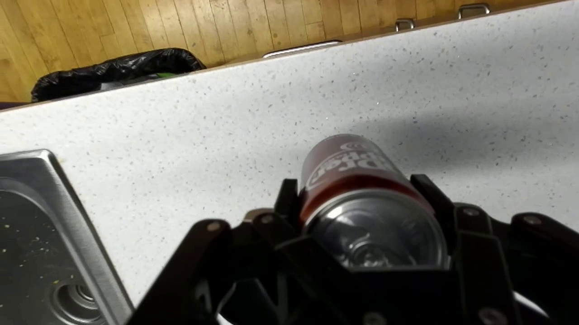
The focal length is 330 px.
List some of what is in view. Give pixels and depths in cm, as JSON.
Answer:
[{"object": "plank floor", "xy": [217, 27], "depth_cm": 106.1}]

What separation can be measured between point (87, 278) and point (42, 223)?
82mm

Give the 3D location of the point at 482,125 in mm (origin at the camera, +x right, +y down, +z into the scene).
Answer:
(174, -34, 304)

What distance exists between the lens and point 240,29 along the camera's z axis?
3.470 ft

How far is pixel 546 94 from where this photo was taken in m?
0.293

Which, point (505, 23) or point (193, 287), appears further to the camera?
point (505, 23)

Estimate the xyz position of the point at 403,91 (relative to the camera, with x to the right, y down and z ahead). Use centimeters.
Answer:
(9.9, -6.3, 29.3)

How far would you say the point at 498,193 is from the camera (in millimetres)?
328

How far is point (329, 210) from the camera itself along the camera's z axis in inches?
4.66

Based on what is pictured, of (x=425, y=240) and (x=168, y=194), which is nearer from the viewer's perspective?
(x=425, y=240)

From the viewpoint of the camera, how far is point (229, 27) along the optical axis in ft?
3.474

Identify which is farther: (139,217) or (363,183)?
(139,217)

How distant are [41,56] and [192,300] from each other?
4.654 feet

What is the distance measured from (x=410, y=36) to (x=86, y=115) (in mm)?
300

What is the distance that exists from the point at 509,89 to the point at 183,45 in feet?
3.336

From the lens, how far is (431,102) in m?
0.297

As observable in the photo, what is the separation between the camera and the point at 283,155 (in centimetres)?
31.7

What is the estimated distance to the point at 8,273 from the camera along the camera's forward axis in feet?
1.314
